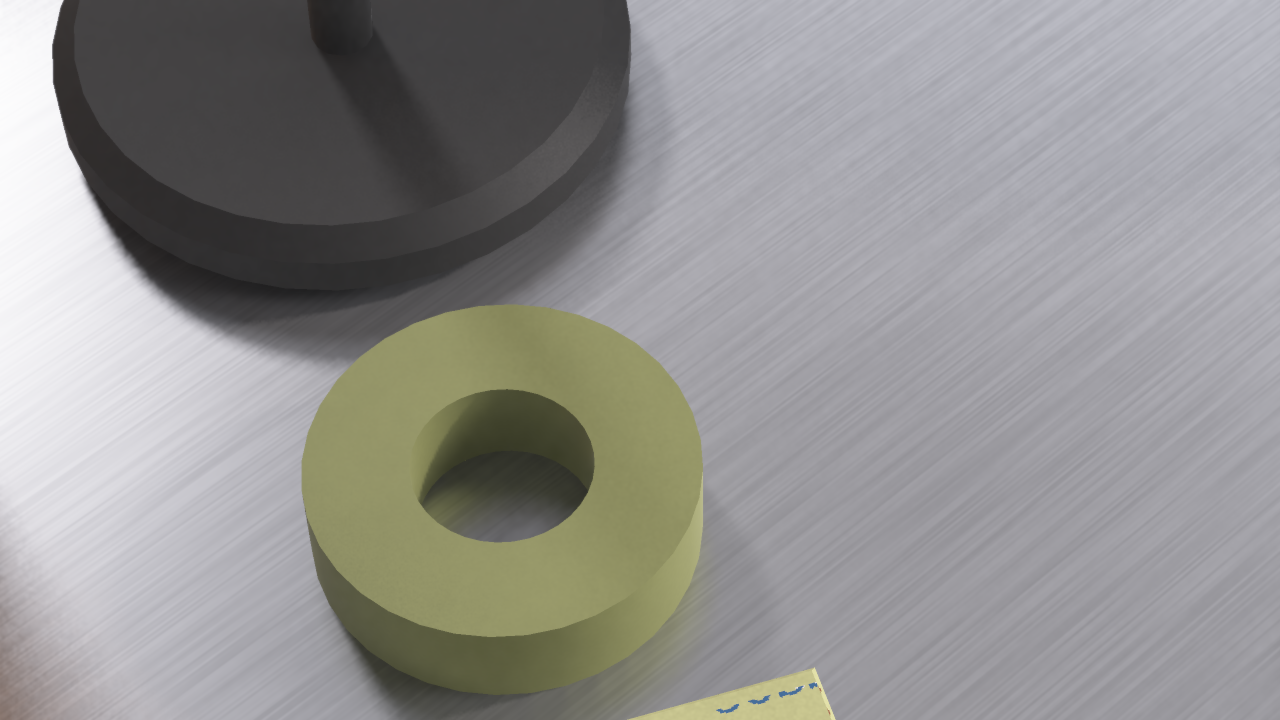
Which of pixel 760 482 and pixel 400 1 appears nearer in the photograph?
pixel 760 482

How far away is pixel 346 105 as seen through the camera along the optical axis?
60.4 cm

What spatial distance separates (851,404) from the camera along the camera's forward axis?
0.585 metres

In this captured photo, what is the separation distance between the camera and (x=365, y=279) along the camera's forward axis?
593 mm

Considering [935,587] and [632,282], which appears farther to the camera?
[632,282]

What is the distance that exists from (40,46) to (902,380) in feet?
0.612

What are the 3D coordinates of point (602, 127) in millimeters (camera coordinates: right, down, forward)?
(-7, -44, 608)

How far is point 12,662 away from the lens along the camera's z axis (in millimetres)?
554

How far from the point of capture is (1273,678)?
0.550 metres

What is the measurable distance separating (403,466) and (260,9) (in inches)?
4.42

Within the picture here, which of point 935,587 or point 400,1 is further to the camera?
point 400,1

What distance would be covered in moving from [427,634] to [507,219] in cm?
9.3

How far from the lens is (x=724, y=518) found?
1.871 feet

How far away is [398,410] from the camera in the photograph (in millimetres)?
562

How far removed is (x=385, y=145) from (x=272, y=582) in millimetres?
88

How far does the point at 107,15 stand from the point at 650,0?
0.108m

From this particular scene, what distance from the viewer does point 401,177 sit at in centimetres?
59.4

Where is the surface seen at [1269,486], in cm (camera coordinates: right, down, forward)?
(11.2, 2.3, 57.3)

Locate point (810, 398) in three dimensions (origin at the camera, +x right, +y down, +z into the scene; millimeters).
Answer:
(31, 7, 585)

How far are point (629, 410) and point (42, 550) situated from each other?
0.351 feet

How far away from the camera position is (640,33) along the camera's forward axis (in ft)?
2.095
